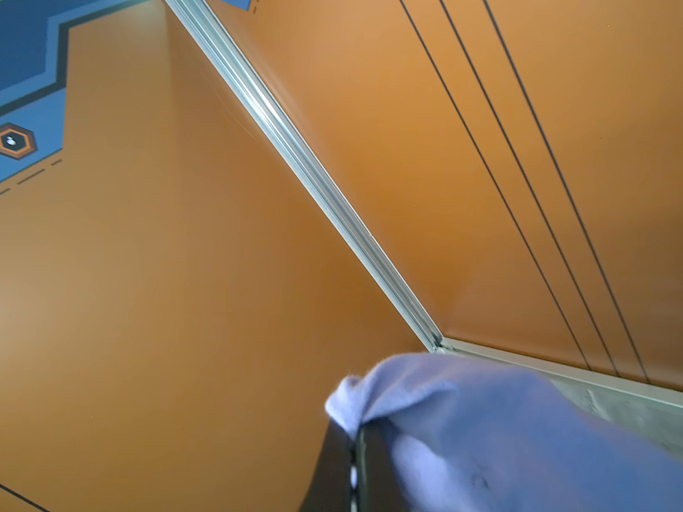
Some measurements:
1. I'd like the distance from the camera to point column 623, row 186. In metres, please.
0.280 m
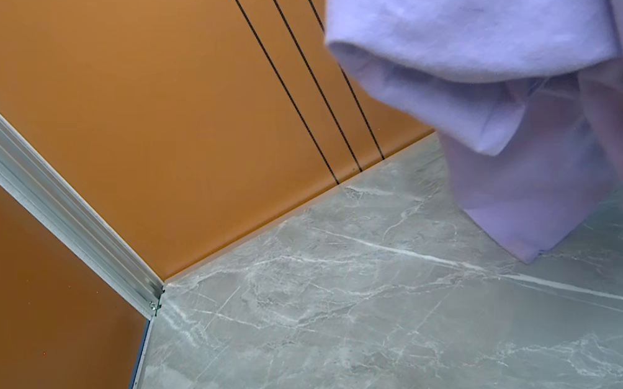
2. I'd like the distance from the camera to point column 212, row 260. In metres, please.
0.597 m
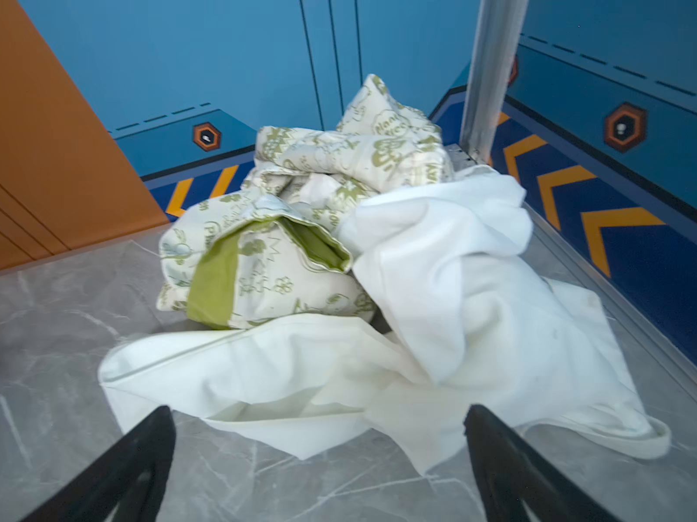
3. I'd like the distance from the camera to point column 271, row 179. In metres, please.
0.387 m
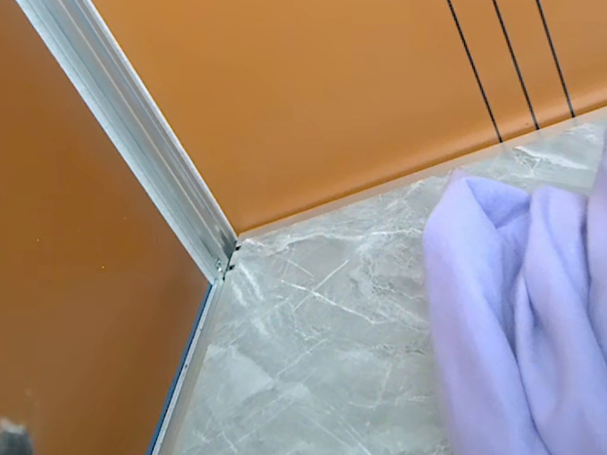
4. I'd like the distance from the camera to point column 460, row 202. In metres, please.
0.368 m
